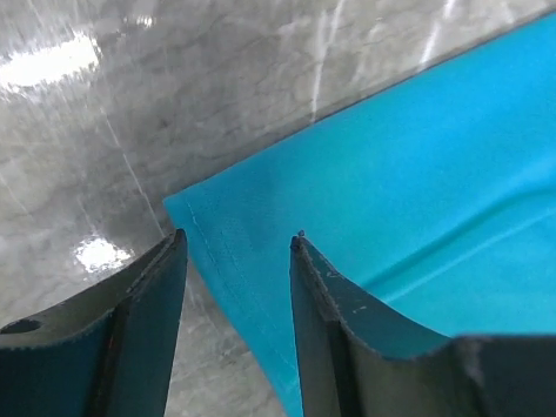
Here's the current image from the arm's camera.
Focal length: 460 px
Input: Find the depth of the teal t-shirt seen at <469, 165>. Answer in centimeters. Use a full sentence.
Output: The estimated depth of the teal t-shirt seen at <469, 165> from the camera is 21.2 centimeters.
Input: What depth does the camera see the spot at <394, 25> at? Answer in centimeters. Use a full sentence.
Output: The camera is separated from the spot at <394, 25> by 18.5 centimeters.
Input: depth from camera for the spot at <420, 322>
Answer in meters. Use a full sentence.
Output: The distance from the camera to the spot at <420, 322> is 0.234 meters.
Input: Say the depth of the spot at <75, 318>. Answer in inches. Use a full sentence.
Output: The spot at <75, 318> has a depth from the camera of 3.1 inches.
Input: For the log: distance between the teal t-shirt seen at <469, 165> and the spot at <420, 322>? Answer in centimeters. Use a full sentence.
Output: A straight line from the teal t-shirt seen at <469, 165> to the spot at <420, 322> would be 8.1 centimeters long.
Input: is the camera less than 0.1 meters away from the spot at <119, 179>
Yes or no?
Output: No
